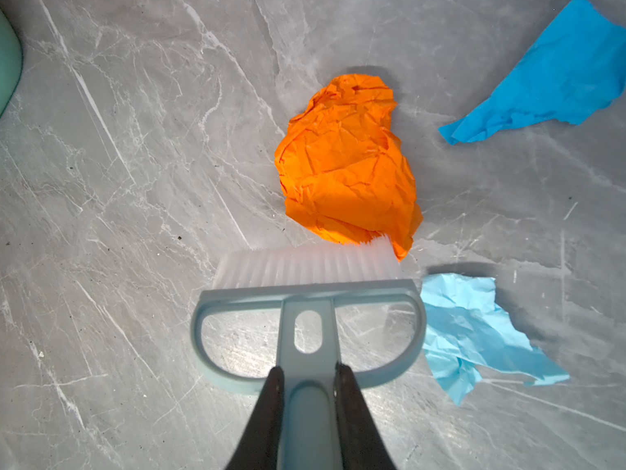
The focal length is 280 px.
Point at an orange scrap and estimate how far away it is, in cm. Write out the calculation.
Location: (348, 180)
Edges: (281, 187), (406, 159)
Size in the image = √((406 − 281)² + (187 − 159)²) = 128 px
Actual size ≈ 8.2 cm
Distance from the camera = focal length × actual size ÷ size in the image = 280 × 8.2 ÷ 128 = 17.9 cm
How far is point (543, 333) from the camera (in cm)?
16.7
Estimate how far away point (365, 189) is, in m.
0.17
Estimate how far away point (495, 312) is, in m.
0.17
